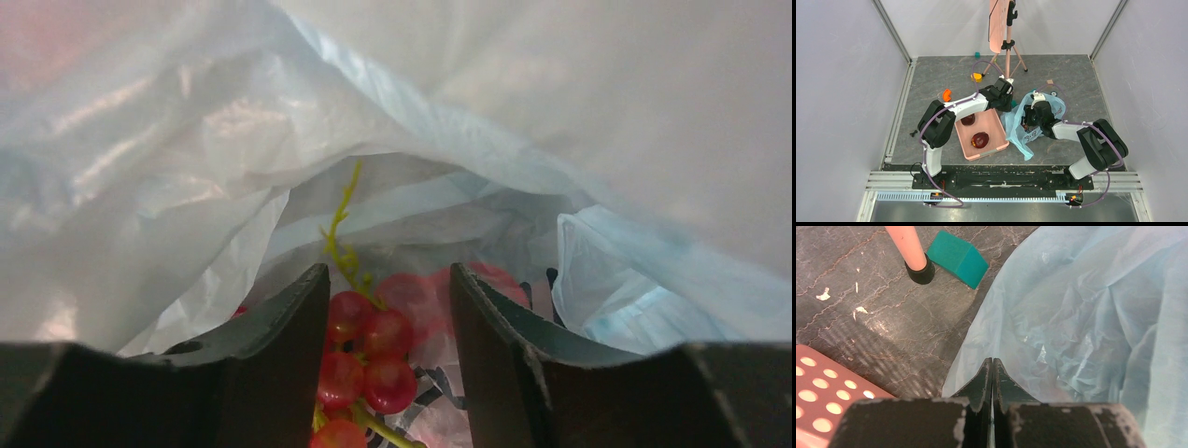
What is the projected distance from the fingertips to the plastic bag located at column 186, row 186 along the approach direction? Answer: 2.3 cm.
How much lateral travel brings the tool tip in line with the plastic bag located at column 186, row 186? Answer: 7.5 cm to the left, more or less.
